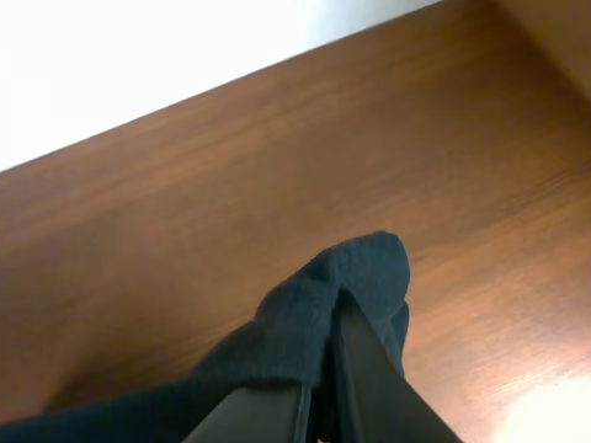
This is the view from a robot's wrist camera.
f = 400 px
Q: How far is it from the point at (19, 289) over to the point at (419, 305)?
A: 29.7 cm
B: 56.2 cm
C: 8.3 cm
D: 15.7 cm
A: B
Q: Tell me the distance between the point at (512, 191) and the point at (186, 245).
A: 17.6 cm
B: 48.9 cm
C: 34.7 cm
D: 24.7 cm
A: B
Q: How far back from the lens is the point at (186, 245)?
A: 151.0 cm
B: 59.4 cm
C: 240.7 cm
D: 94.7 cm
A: B
